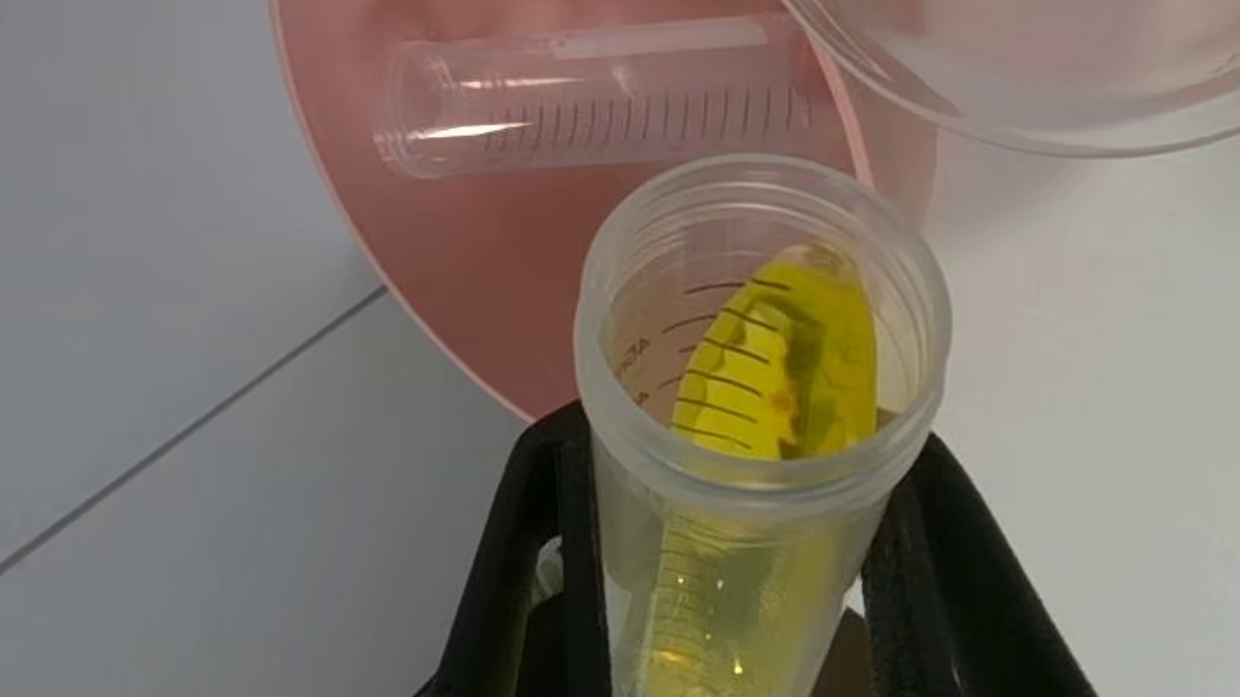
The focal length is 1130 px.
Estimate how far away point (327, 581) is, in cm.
55.5
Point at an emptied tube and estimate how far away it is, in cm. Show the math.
Pixel: (597, 98)
Opposite edges: (609, 29), (613, 166)
Size in the image = √((613 − 609)² + (166 − 29)²) = 137 px
True size ≈ 3.0 cm
Distance = focal length × true size ÷ size in the image = 1130 × 3.0 ÷ 137 = 24.7 cm
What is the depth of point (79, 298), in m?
0.33
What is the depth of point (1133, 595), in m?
0.30
